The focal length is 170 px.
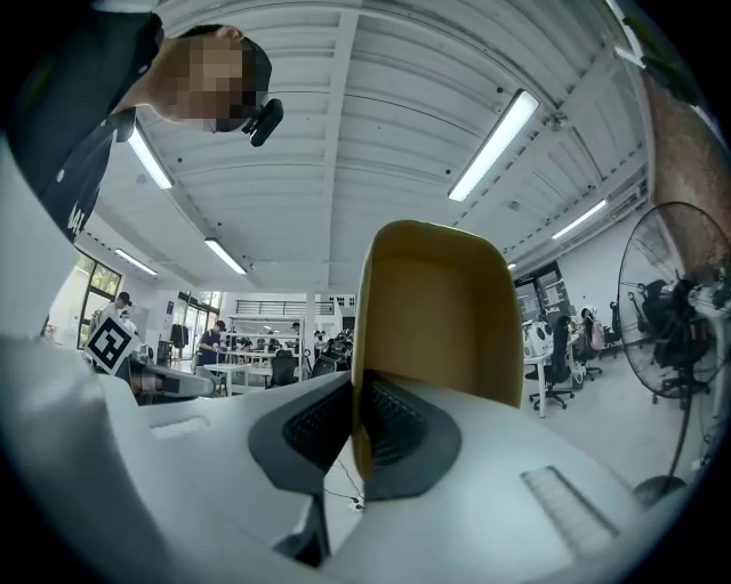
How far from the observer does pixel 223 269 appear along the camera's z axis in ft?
11.214

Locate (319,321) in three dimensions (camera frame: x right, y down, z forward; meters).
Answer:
(-1.337, 0.998, 5.154)

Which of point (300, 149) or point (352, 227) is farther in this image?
point (352, 227)

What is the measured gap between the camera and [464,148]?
130.9 centimetres

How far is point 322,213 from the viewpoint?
6.532ft

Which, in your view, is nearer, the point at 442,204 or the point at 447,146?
the point at 447,146

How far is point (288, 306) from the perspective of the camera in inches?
188.81

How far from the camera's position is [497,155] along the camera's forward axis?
1.004 metres

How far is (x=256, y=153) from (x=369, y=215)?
1.540m

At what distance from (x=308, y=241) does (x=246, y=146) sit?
171.5 cm

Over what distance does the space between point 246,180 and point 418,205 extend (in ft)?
7.011

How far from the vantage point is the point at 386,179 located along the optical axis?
173.3 centimetres

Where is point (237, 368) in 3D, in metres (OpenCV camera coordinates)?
(-2.398, 1.537, 2.693)

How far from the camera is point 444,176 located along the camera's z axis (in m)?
1.663

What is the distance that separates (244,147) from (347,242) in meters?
1.989

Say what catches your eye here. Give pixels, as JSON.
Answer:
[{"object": "container", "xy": [440, 305]}]

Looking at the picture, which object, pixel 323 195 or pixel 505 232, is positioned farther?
pixel 505 232

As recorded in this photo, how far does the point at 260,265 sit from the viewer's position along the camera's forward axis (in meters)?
3.403
